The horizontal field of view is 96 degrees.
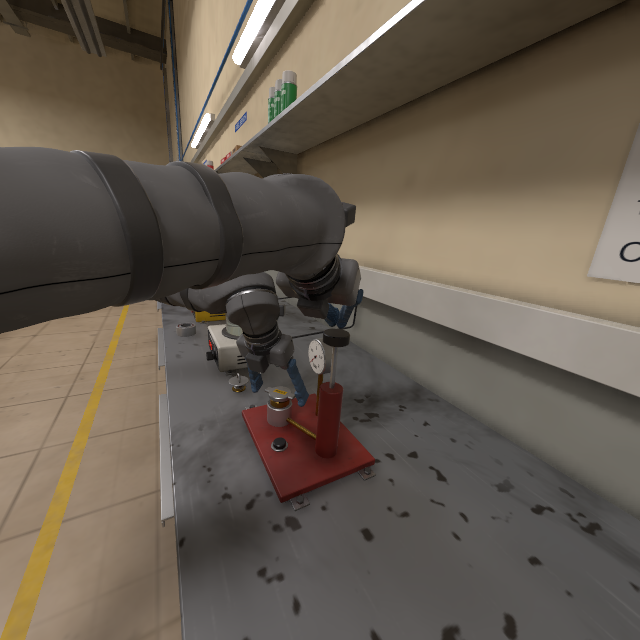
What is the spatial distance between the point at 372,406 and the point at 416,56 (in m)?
0.829

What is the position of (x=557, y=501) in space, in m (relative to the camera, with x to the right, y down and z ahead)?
(0.429, 0.328, 0.513)

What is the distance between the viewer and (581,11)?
48.1cm

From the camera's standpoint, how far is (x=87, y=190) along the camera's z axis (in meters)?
0.115

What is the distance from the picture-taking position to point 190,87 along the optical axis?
473.6cm

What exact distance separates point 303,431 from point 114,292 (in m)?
0.534

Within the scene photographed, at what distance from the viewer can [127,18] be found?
7.183 meters

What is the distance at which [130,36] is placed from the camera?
7794 mm

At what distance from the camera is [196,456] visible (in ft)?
1.822

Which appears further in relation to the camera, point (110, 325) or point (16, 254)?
point (110, 325)

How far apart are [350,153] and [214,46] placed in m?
3.141

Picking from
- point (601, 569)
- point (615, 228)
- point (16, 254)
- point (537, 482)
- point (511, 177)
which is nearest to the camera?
point (16, 254)

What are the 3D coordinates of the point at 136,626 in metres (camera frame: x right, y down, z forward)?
(-0.630, 1.053, 0.976)

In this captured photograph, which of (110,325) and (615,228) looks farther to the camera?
(110,325)

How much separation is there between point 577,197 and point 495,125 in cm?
25.4

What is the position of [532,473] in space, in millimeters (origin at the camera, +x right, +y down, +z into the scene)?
(428, 309, 573)

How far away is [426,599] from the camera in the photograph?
1.181 ft

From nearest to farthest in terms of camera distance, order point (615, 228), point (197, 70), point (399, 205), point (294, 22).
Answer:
point (615, 228), point (399, 205), point (294, 22), point (197, 70)

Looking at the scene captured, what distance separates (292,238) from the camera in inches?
8.59

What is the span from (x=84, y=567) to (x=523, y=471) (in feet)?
5.272

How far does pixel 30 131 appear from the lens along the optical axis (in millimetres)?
8461

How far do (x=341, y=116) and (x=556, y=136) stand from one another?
674 millimetres

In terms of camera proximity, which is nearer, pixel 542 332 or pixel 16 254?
pixel 16 254
